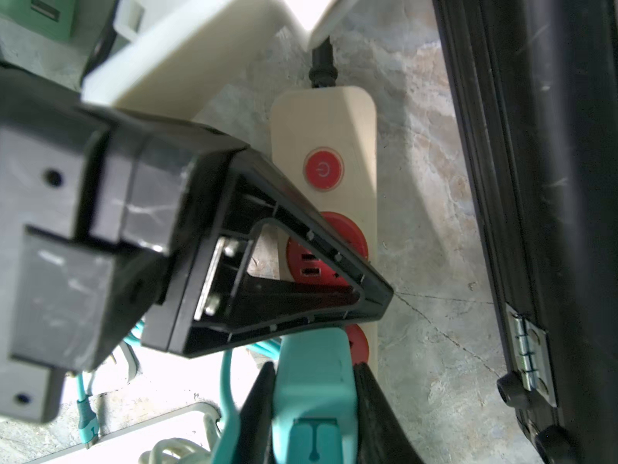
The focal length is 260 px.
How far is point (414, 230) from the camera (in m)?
0.14
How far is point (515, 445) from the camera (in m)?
0.16
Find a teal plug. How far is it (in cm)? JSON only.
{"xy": [314, 383], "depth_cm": 7.7}
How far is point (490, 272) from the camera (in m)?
0.13
